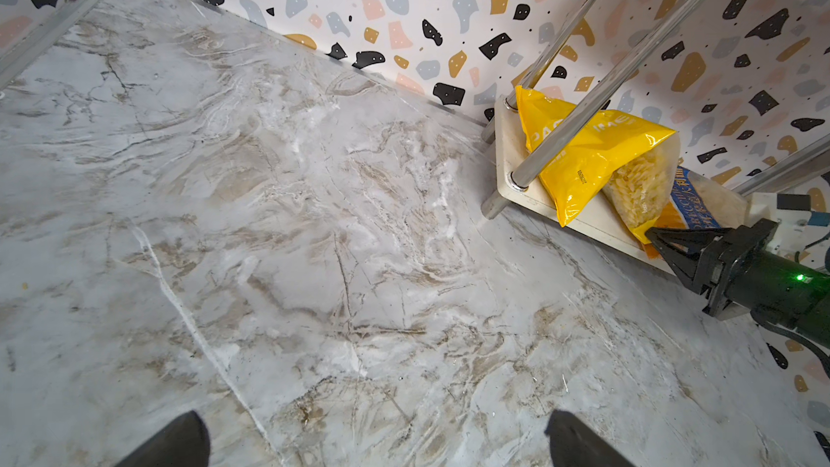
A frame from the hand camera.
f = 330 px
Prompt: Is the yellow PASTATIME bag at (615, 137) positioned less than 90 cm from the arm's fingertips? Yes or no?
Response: Yes.

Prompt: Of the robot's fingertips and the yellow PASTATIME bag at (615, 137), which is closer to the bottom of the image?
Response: The robot's fingertips.

